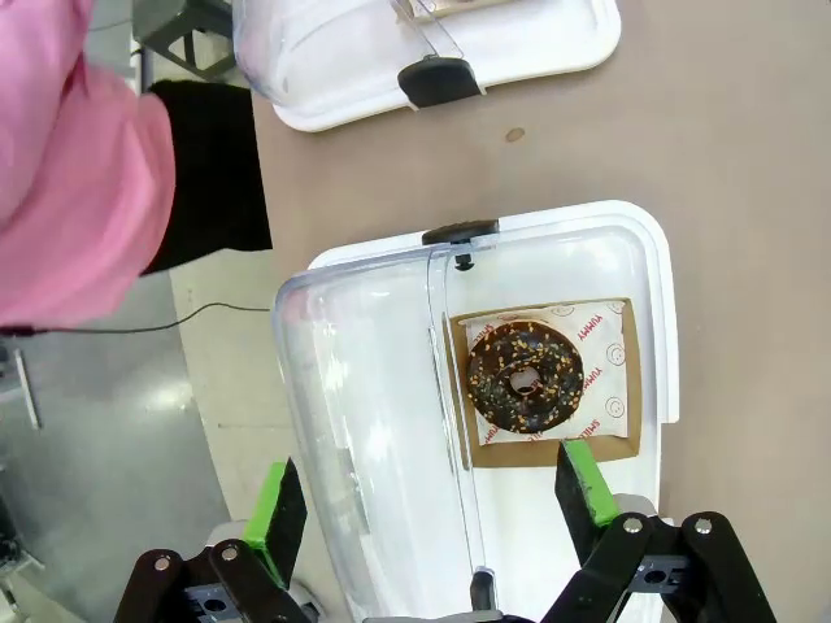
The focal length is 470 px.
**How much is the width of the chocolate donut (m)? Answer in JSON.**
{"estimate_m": 0.090}

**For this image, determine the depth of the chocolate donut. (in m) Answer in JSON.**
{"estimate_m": 0.347}

